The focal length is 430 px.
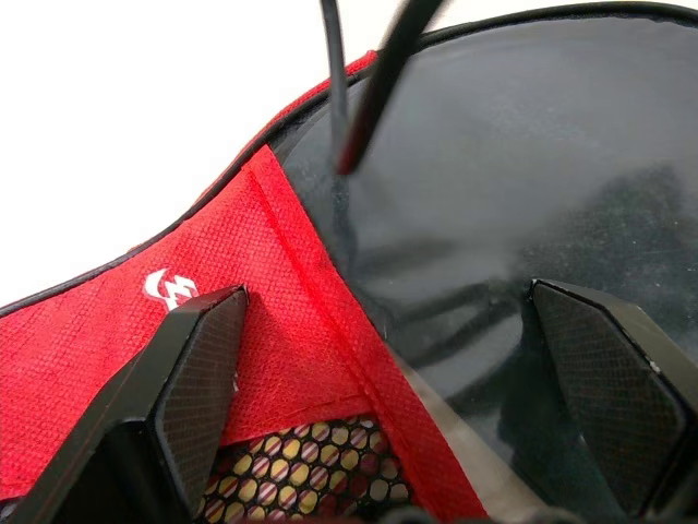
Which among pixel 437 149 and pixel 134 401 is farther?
pixel 437 149

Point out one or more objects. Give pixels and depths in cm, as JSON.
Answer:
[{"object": "case", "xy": [285, 360], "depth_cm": 9.3}]

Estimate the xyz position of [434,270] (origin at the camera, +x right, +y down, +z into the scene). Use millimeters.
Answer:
(23, 2, 108)

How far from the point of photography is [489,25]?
142 millimetres

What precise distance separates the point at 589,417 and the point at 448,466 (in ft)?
0.090

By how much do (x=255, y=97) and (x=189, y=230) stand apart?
57mm

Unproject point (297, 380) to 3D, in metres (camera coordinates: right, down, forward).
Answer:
(-0.010, 0.025, 0.091)

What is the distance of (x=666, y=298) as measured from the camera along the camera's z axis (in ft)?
0.336

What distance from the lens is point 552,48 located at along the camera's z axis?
137 mm

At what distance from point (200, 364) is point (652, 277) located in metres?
0.106

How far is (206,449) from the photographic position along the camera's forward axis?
7.4cm

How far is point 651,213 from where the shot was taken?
0.366 feet

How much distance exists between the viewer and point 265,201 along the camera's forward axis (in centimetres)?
11.4

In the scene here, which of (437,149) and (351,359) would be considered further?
(437,149)

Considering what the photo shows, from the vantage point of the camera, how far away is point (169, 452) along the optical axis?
0.062 meters

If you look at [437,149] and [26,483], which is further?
[437,149]

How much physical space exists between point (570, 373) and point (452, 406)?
26 mm

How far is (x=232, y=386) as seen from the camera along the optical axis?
0.085 m
